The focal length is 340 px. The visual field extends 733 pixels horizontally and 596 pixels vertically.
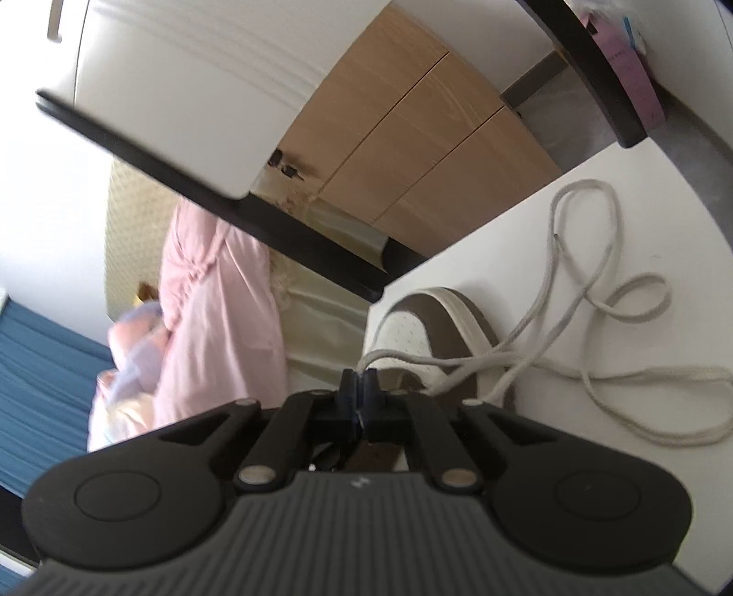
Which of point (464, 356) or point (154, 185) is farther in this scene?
point (154, 185)

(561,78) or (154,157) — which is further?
(561,78)

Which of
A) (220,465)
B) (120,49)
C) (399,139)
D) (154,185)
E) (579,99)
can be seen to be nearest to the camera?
(220,465)

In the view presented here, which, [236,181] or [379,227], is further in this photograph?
[379,227]

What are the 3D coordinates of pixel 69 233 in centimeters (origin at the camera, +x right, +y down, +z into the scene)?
(-159.3, -34.3, 136.0)

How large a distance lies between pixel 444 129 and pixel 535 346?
0.49 m

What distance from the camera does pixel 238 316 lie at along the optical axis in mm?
584

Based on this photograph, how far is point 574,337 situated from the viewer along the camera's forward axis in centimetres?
17.4

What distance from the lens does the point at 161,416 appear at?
19.67 inches

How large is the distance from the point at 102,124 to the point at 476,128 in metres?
0.58

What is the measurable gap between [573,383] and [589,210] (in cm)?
11.9

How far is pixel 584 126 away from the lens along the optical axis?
0.64 meters

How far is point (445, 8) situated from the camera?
0.67 m

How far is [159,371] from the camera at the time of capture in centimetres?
89.3

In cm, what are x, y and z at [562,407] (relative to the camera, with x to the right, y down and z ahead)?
(11.8, 6.5, 16.3)

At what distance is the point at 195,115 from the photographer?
0.23 metres

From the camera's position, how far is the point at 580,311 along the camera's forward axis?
17.5 centimetres

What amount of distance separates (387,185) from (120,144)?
511 millimetres

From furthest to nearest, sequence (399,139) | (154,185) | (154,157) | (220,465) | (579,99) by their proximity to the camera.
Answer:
(154,185) > (579,99) > (399,139) > (154,157) > (220,465)

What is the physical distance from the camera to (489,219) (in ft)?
2.37

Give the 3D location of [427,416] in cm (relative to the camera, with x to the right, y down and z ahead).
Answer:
(1.7, 3.0, 8.0)

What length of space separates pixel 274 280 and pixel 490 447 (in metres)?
0.64

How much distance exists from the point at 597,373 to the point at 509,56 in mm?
1019
